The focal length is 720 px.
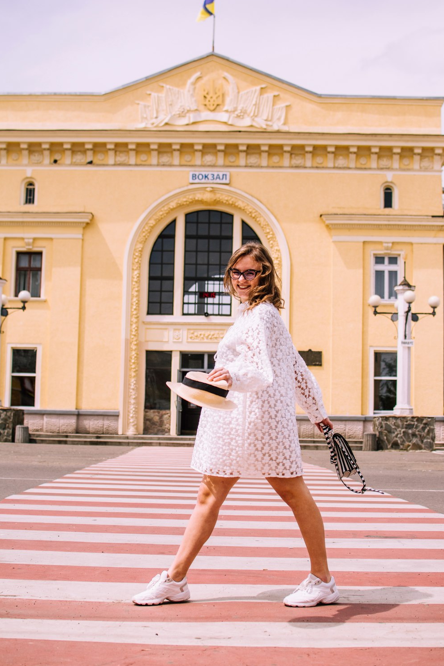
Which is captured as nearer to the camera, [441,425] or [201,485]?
[201,485]

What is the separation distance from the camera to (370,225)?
2590cm

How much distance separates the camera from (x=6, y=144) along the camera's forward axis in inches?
1046

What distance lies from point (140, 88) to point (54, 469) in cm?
1887

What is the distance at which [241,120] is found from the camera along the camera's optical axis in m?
26.5

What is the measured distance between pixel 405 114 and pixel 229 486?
83.6 ft

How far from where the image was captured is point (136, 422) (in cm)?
2571

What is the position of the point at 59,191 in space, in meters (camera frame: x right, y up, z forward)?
(-6.00, 5.24, 26.55)

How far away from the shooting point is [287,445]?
12.4 ft

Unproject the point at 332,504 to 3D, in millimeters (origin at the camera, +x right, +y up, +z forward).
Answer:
(1236, -1926, 8046)

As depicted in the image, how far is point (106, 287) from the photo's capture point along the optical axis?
26098mm

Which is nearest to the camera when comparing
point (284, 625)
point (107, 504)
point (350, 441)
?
point (284, 625)

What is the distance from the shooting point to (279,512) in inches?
290

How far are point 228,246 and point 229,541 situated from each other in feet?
70.6

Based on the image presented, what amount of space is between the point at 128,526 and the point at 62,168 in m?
22.5

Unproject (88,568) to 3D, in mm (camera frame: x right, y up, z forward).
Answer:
(-839, -1485, 4528)

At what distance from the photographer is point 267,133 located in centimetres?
2608

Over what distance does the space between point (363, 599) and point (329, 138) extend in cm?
2388

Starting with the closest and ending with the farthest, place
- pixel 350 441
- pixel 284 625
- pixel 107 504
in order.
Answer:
1. pixel 284 625
2. pixel 107 504
3. pixel 350 441

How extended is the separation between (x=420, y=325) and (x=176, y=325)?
881 cm

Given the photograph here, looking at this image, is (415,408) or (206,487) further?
(415,408)

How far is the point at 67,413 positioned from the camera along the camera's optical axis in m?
25.5

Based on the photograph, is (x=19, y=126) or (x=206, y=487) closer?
(x=206, y=487)
